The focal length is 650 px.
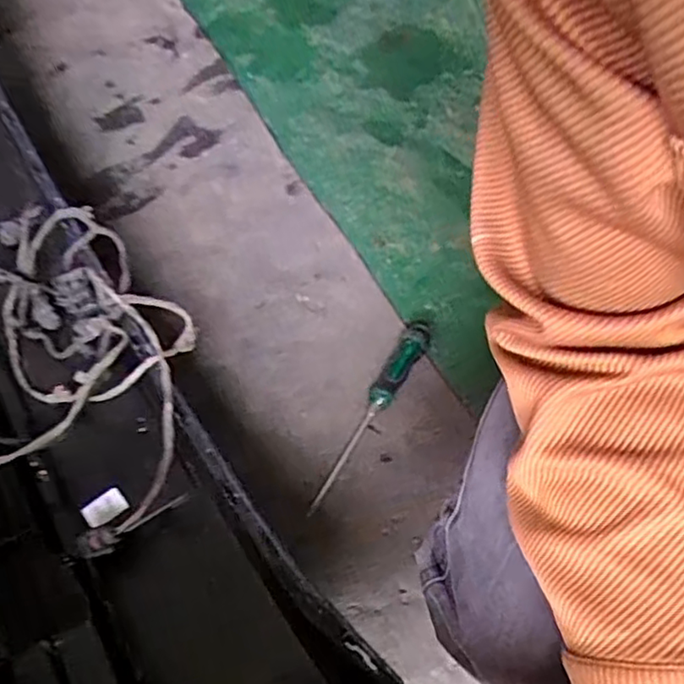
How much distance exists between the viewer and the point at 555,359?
0.322 metres

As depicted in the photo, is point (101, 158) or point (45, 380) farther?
point (101, 158)

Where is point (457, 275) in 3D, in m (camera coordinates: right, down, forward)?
(0.153, -0.085, 0.862)

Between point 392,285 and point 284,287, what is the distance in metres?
0.141

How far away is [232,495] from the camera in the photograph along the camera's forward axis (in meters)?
0.623

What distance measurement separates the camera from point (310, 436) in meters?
0.734

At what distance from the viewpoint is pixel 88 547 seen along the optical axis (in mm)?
629

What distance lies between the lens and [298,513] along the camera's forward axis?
669mm

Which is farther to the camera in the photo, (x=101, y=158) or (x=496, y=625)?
(x=101, y=158)

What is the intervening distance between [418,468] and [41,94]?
79.7 cm

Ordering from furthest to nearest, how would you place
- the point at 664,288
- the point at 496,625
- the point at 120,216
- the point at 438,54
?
the point at 438,54, the point at 120,216, the point at 496,625, the point at 664,288

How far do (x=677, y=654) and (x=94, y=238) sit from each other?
2.361ft

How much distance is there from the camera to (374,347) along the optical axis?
2.637 feet

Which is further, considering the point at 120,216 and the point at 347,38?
the point at 347,38

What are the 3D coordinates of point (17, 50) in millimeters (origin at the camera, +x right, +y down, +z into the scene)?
(-505, -449, 1098)

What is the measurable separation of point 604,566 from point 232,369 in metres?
0.558

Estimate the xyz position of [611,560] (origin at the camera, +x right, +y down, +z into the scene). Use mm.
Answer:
(127, 103, 291)

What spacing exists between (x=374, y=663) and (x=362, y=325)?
44.3 cm

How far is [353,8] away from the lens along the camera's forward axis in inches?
47.46

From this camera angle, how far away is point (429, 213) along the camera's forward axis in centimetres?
93.6

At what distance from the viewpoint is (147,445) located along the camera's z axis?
0.751 m

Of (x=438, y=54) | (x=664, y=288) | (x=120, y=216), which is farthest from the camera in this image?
(x=438, y=54)

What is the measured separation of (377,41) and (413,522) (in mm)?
855
